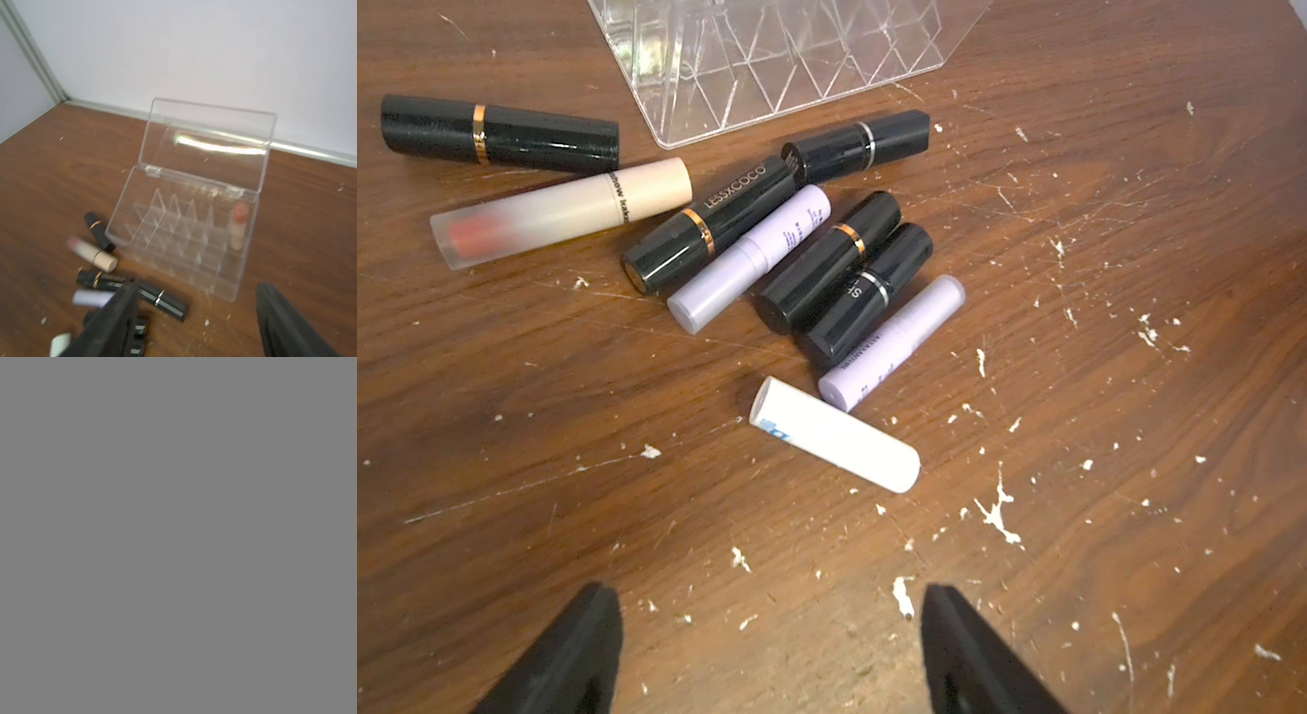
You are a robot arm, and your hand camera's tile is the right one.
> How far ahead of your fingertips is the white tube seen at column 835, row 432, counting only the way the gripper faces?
About 8.8 centimeters
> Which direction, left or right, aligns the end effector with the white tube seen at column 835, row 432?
Right
